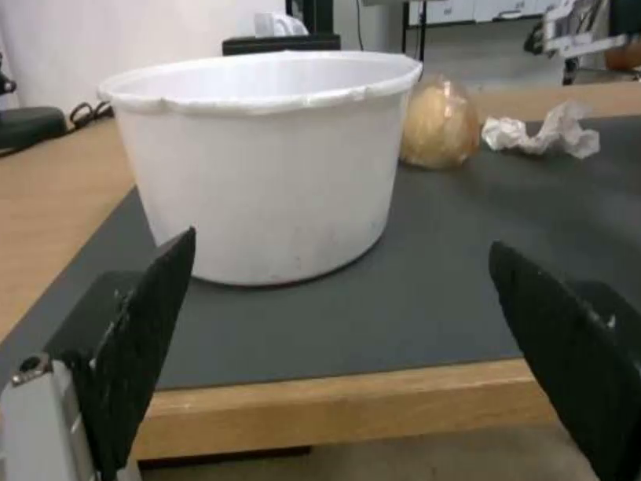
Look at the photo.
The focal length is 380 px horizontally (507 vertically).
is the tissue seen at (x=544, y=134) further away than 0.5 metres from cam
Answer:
No
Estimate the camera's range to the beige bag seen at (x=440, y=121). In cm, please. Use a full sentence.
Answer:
Measured from the camera, the beige bag seen at (x=440, y=121) is 38.5 centimetres away.
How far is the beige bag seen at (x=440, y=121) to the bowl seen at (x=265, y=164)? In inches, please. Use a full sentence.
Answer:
The straight-line distance between the beige bag seen at (x=440, y=121) and the bowl seen at (x=265, y=164) is 9.7 inches.
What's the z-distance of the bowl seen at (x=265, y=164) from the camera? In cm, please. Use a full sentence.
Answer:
The bowl seen at (x=265, y=164) appears at a camera distance of 19.8 centimetres.
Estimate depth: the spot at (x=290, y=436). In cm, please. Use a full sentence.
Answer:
The z-distance from the camera to the spot at (x=290, y=436) is 18.5 centimetres.
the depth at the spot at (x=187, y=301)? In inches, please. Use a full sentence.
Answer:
From the viewpoint of this photo, the spot at (x=187, y=301) is 9.1 inches away.
